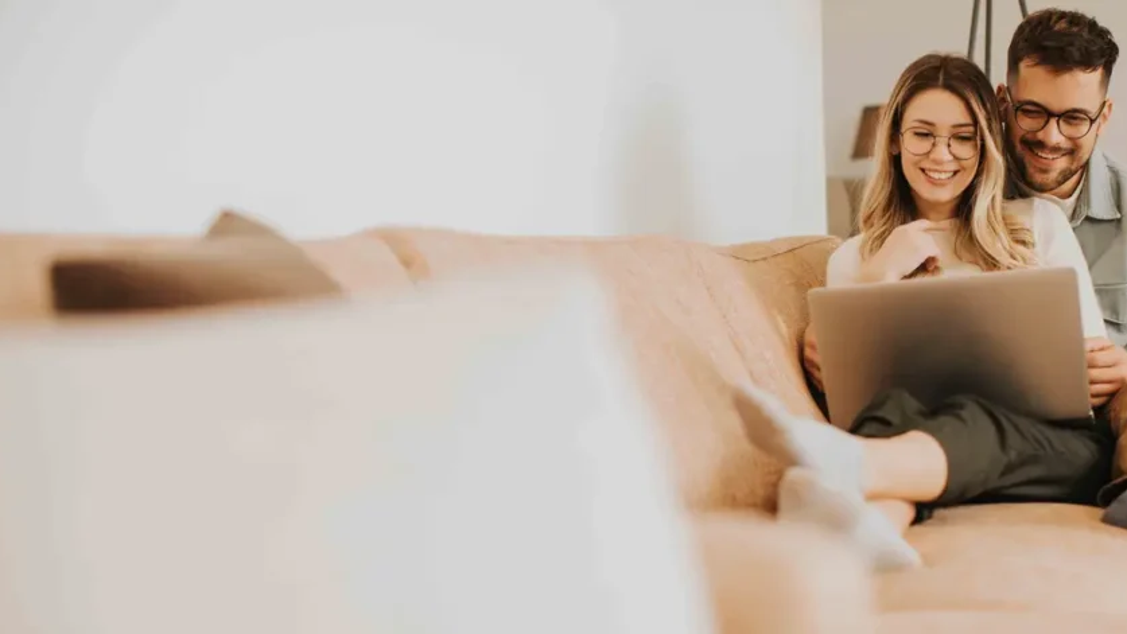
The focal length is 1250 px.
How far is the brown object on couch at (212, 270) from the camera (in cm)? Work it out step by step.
Opposite edges: (51, 303), (334, 279)
Physical size ≈ 17.3 cm
Apparent size = √((334 − 51)² + (303 − 279)²) = 284 px
Depth = focal length × physical size / apparent size = 1250 × 17.3 / 284 = 76.1 cm
